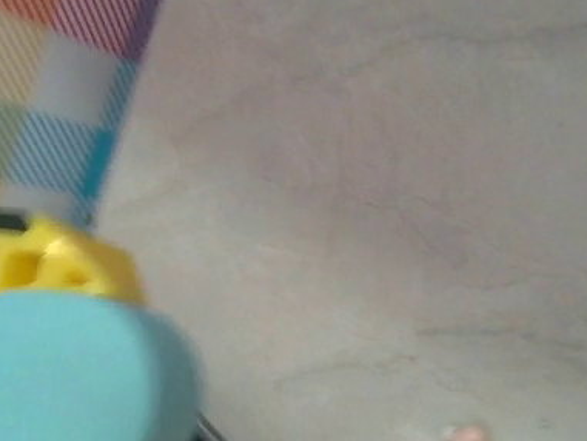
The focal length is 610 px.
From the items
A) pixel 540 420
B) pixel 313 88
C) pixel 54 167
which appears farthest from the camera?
pixel 54 167

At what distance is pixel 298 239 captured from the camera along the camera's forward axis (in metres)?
0.473

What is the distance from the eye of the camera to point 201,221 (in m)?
0.556

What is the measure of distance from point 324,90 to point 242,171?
0.102 meters

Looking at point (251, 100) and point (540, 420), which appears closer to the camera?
point (540, 420)

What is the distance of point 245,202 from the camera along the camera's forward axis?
1.704ft

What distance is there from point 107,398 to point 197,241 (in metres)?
0.447

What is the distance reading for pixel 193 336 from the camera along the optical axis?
0.539 m

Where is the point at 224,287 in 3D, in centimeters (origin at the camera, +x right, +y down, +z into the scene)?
(-6.0, 5.8, 52.2)

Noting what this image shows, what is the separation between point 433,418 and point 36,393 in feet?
1.007

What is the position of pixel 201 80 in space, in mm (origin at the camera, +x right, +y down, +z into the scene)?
(-88, -132, 586)

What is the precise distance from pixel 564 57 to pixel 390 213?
0.459 feet

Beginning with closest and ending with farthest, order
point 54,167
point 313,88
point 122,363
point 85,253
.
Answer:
1. point 122,363
2. point 85,253
3. point 313,88
4. point 54,167

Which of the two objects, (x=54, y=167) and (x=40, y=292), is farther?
(x=54, y=167)

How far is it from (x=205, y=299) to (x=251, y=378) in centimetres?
9.0

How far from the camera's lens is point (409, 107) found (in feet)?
1.394

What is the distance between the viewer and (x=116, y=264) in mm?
159

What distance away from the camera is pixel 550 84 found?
36.2 cm

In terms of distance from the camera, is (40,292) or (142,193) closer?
(40,292)

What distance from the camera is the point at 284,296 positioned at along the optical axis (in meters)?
0.474

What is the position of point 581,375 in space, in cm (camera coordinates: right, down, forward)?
(15.5, 8.3, 32.3)

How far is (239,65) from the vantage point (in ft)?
1.811

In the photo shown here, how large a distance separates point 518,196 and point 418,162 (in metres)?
0.074
